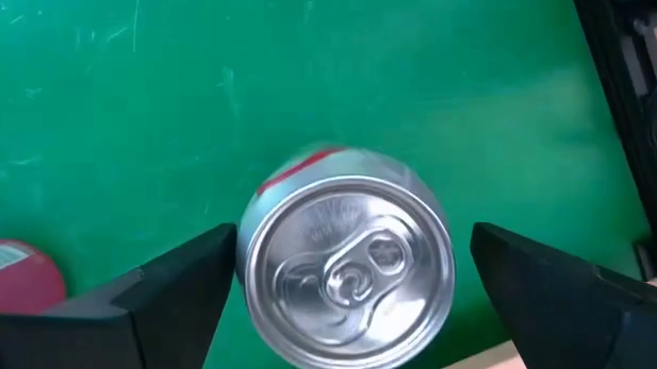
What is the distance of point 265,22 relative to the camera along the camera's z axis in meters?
0.199

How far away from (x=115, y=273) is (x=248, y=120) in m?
0.129

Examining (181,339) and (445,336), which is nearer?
(181,339)

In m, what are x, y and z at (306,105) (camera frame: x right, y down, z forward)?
(-0.013, -0.047, 0.206)

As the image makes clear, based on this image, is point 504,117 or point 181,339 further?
point 504,117

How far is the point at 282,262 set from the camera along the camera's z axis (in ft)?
0.307

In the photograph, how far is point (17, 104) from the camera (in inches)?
7.97

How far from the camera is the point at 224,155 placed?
0.209m

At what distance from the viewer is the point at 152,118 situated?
0.671 feet

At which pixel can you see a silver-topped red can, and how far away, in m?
[348,271], 0.094 m

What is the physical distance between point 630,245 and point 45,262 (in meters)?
0.372

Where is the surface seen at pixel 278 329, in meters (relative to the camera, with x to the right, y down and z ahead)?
(-0.014, 0.040, 0.095)

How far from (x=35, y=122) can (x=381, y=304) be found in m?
0.228

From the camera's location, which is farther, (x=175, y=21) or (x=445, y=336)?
(x=445, y=336)

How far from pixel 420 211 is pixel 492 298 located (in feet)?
0.110

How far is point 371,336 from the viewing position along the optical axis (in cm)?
9.6

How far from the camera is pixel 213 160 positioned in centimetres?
20.9

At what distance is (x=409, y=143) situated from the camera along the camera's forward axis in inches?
8.33
